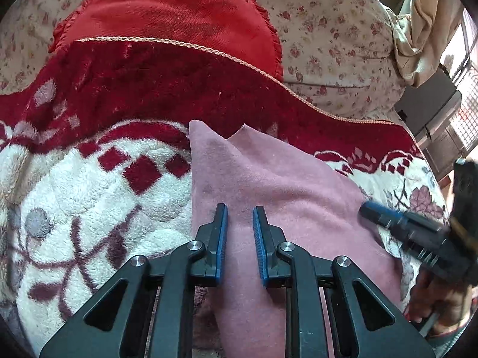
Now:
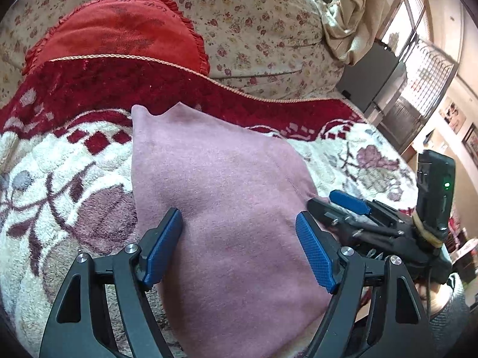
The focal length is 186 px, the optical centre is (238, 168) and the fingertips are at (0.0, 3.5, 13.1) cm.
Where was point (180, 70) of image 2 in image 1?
[257, 73]
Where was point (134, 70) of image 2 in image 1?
[196, 66]
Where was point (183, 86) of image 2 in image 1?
[260, 98]
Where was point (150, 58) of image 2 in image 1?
[219, 52]
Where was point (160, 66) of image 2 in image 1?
[232, 65]
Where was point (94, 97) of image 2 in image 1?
[139, 99]
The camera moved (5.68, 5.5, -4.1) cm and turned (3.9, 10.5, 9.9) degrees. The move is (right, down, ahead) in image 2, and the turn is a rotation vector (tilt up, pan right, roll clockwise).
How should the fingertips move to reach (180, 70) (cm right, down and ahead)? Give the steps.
In image 1: (257, 73)
Lens distortion: too large to triangulate
Depth ≈ 25.7 cm
Right of the camera ≈ -9.2 cm
Down from the camera ≈ -15.7 cm
From the fingertips = (right, down, depth) − fingertips = (-9.2, -15.7, 25.7) − (0.0, 3.5, 13.1) = (-9.2, -19.2, 12.6) cm
Would the fingertips close on that exact spot? no
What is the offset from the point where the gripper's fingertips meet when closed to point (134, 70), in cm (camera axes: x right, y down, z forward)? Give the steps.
In image 1: (196, 66)
Lens distortion: too large to triangulate
Depth ≈ 20.1 cm
Right of the camera ≈ -14.5 cm
Down from the camera ≈ -13.6 cm
From the fingertips = (right, down, depth) − fingertips = (-14.5, -13.6, 20.1) − (0.0, 3.5, 13.1) = (-14.5, -17.1, 7.0) cm
Would the fingertips close on that exact spot? no
